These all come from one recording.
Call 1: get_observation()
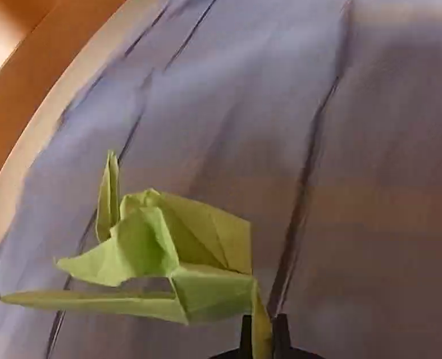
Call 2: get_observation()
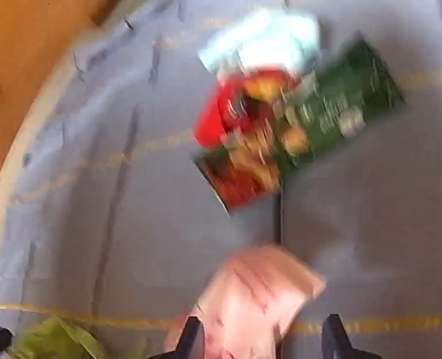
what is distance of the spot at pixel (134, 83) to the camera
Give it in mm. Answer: 399
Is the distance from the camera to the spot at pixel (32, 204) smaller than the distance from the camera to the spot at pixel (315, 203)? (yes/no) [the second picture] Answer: No.
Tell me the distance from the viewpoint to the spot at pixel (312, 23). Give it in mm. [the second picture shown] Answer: 267
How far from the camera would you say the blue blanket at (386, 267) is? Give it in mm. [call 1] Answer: 121
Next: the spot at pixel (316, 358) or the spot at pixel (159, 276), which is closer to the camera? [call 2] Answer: spot at pixel (316, 358)
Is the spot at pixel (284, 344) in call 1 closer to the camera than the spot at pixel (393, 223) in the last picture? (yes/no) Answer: Yes.
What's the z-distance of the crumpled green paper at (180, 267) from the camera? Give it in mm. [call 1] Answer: 104
